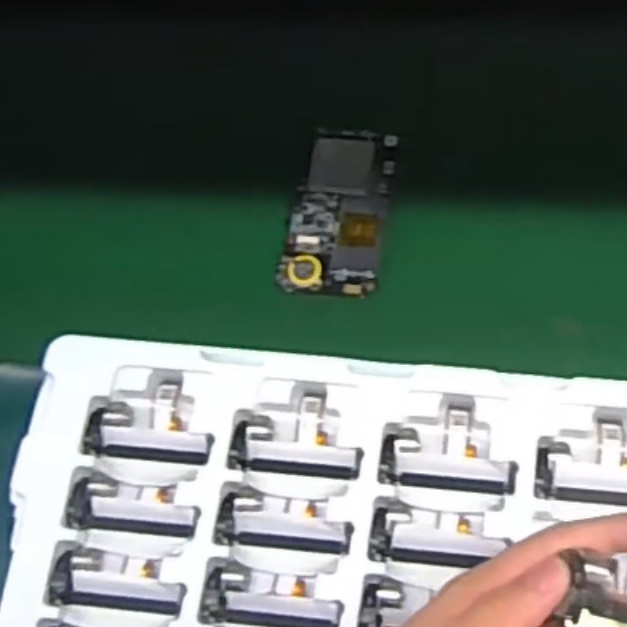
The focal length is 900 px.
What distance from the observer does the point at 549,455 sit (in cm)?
43.3

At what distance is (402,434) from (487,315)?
135 mm

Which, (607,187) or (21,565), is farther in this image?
(607,187)

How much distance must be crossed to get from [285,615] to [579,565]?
168 mm

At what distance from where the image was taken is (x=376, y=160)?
610 millimetres

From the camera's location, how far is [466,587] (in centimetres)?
33.0

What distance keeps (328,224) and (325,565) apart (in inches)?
9.66

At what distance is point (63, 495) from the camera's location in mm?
463

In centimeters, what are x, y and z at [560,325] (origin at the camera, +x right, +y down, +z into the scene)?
(15.2, 0.8, 54.2)

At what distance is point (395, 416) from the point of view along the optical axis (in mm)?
450

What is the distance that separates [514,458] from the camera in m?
0.429

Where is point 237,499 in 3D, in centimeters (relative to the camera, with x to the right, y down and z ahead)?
(-3.7, 9.4, 45.2)

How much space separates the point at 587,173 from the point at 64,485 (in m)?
0.384

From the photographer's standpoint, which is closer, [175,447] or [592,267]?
[175,447]

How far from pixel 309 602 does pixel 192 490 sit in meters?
0.080

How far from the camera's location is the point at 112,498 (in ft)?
1.539

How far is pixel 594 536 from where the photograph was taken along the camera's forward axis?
0.328 m

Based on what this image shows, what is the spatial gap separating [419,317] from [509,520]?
6.72 inches

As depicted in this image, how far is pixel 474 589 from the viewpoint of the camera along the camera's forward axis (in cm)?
32.4

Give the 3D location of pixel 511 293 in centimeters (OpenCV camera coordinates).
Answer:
(12.5, -1.2, 56.1)
